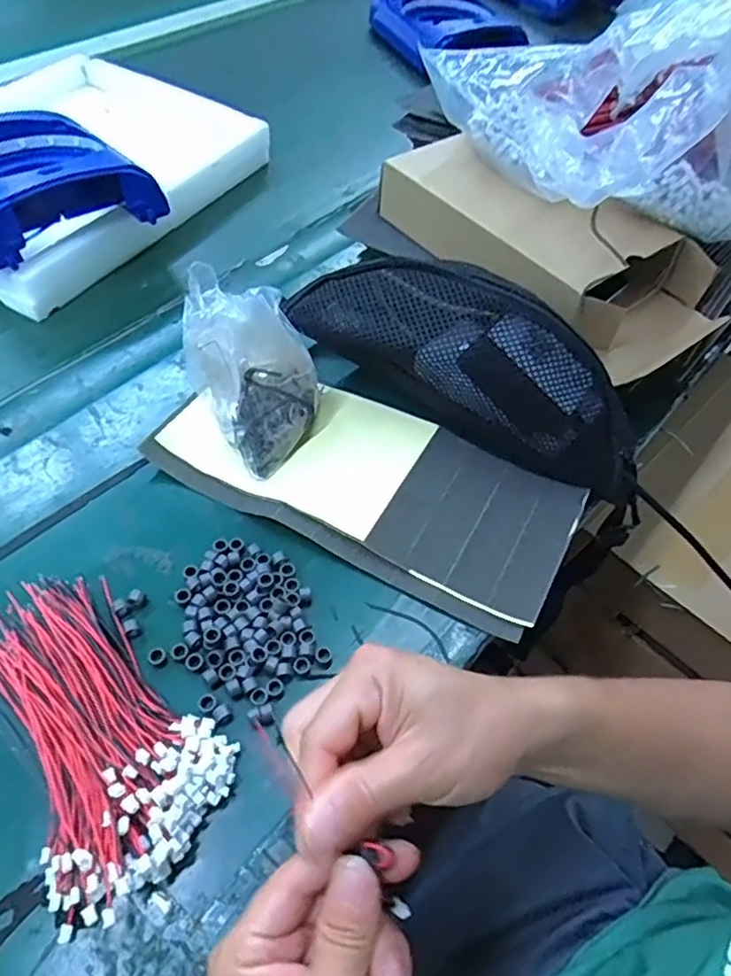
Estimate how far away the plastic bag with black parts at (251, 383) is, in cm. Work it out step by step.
Edge pixels: (193, 263), (295, 450)
Actual size ≈ 15.3 cm
Size in pixels = √((295 − 193)² + (450 − 263)²) = 213 px
Focal length ≈ 630 px
Depth = focal length × actual size ÷ size in pixels = 630 × 15.3 ÷ 213 = 45.3 cm
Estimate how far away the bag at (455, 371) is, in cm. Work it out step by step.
Edge pixels: (295, 294), (634, 498)
Actual size ≈ 29.1 cm
Size in pixels = √((634 − 295)² + (498 − 294)²) = 396 px
Depth = focal length × actual size ÷ size in pixels = 630 × 29.1 ÷ 396 = 46.3 cm
